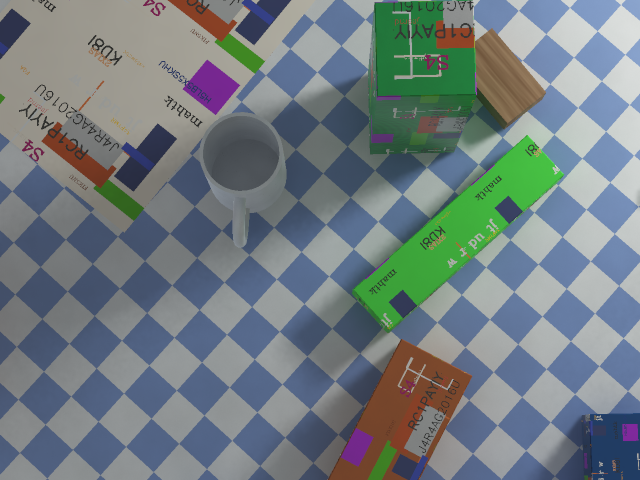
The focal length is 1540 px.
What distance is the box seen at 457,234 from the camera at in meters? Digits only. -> 1.29
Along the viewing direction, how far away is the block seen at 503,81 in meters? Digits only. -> 1.32
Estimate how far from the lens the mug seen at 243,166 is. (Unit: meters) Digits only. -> 1.33
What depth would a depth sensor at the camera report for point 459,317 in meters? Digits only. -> 1.32
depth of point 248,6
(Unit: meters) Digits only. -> 1.36
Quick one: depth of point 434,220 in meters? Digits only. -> 1.29
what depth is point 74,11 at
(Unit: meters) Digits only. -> 1.36
